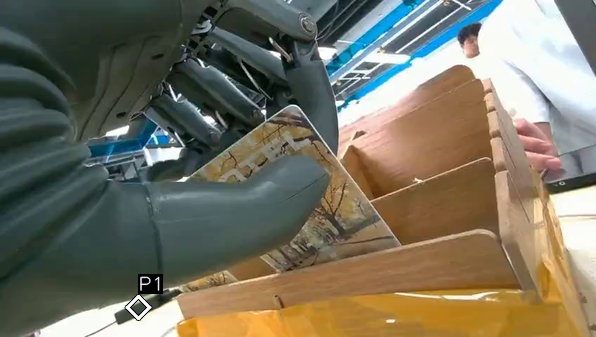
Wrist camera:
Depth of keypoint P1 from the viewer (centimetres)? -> 69.1
